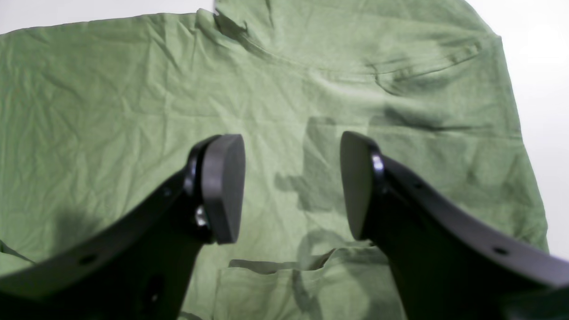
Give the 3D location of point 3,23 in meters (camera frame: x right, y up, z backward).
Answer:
(-0.346, 0.168, -0.314)

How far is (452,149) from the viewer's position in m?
0.221

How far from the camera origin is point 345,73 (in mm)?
243

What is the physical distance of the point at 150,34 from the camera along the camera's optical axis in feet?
0.917

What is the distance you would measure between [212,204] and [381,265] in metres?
0.202

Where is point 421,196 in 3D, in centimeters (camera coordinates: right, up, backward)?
(3.8, -1.0, -7.1)

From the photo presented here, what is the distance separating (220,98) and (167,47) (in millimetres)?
83

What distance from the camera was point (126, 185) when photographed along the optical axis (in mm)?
271

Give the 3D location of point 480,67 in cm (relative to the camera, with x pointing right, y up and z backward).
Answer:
(17.3, 8.2, -22.1)

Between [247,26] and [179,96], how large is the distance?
0.327ft

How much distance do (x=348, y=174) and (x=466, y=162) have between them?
0.171 m

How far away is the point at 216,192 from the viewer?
83mm

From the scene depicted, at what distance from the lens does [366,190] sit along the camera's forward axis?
88 mm

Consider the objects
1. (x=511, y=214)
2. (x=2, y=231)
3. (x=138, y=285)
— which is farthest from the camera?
(x=2, y=231)

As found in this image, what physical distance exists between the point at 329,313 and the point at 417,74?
232 mm

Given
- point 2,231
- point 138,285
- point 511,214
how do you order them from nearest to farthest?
point 138,285, point 511,214, point 2,231

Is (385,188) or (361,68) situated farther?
(361,68)

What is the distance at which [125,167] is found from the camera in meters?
0.272

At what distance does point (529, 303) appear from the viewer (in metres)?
0.040

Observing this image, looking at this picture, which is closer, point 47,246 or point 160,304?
point 160,304

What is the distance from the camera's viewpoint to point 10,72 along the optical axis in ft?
1.003

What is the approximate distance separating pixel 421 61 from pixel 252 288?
10.36 inches
